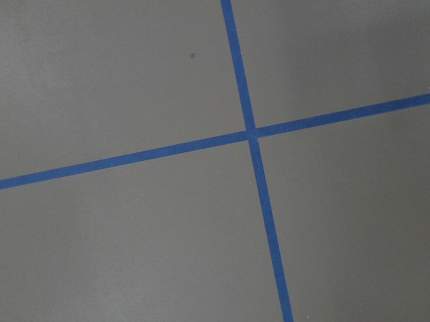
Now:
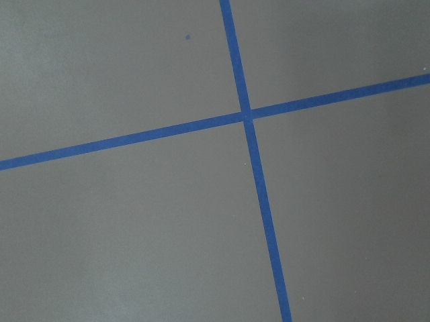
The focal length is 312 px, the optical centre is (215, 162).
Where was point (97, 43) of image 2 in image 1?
[102, 62]
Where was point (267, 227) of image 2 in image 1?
[271, 245]
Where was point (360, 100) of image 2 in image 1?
[365, 120]
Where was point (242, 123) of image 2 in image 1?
[247, 141]
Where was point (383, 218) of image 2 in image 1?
[388, 236]
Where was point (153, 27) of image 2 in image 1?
[158, 46]
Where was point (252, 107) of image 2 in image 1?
[257, 126]
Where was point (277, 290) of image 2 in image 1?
[282, 307]
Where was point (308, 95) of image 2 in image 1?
[313, 114]
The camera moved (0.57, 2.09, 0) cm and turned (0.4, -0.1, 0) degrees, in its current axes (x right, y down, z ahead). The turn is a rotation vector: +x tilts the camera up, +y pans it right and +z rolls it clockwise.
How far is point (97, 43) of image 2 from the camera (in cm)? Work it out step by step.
In image 1: (102, 62)
Lens distortion: small
With the camera's turn undone = (102, 62) rotated by (-0.4, 0.1, 0) degrees = (103, 64)
Disparity in y = 64 − 43 = 21 px
Pixels from centre = 64 − 162 = -98 px
Depth = (focal length × move down − pixels from centre × move ahead) / disparity = (312 × 2.09 − (-98) × 0) / 21 = (652.08 − 0) / 21 = 652.08 / 21 = 31.1 cm
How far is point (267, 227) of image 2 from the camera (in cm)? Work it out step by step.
In image 1: (271, 245)
Lens distortion: small
With the camera's turn undone = (271, 245) rotated by (-0.4, 0.1, 0) degrees = (272, 247)
Disparity in y = 247 − 227 = 20 px
Pixels from centre = 247 − 162 = 85 px
Depth = (focal length × move down − pixels from centre × move ahead) / disparity = (312 × 2.09 − 85 × 0) / 20 = (652.08 − 0) / 20 = 652.08 / 20 = 32.6 cm
